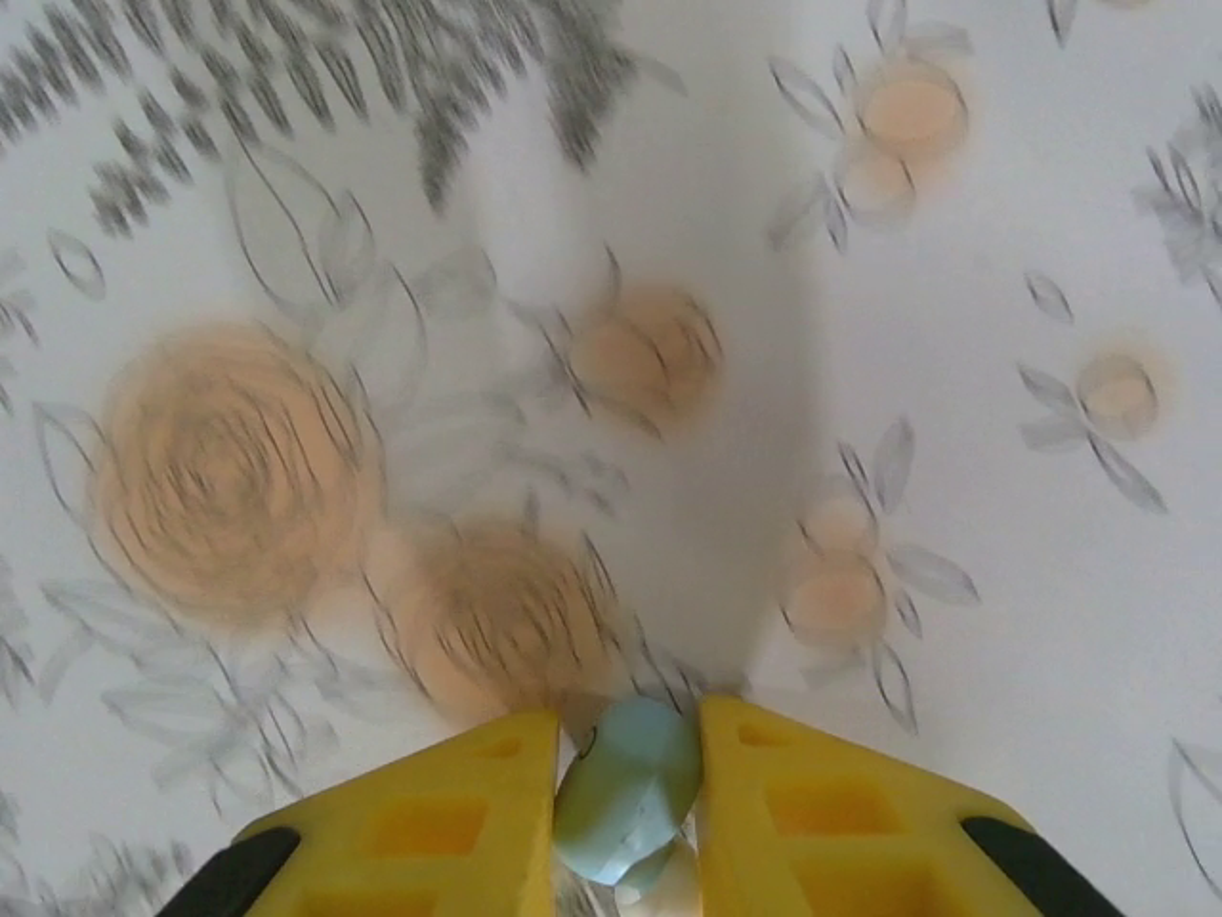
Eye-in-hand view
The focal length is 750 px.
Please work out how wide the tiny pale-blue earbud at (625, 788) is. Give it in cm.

1.4 centimetres.

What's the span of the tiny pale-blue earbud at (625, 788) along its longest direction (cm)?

2.1 centimetres.

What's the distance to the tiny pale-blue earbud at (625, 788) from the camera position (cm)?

8.3 centimetres.

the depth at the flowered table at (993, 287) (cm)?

9.1 centimetres.

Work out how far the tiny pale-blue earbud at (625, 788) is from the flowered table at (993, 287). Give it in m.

0.074 metres.

